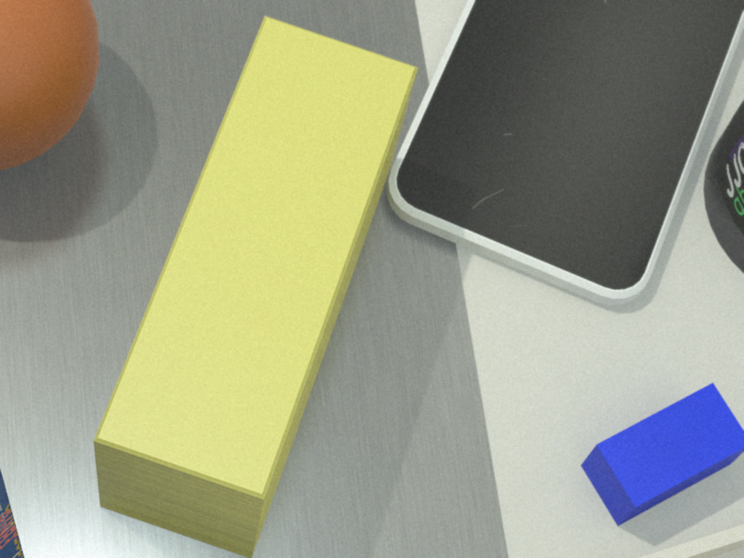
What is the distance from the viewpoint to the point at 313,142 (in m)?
0.447

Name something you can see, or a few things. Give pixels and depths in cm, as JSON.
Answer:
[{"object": "block", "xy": [252, 288], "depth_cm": 43.1}]

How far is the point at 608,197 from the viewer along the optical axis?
1.665ft

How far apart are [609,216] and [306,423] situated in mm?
104

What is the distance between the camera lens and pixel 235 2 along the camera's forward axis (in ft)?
1.730

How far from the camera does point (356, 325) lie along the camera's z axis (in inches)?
19.42

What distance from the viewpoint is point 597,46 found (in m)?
0.526

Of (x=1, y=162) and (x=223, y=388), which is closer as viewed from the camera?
(x=223, y=388)

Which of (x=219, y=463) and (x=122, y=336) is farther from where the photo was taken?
(x=122, y=336)

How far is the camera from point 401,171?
1.651 feet

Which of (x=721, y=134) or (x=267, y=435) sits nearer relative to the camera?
(x=267, y=435)

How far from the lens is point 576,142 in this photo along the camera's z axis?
51.3cm

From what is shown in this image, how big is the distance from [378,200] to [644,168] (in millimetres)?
76

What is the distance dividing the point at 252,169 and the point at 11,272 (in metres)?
0.085

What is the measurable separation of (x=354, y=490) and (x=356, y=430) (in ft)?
0.054

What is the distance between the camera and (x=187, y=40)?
52.1 cm

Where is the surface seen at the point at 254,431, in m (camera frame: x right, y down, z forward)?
(-0.027, 0.035, 0.417)

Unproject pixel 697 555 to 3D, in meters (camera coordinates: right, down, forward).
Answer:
(0.083, 0.071, 0.464)
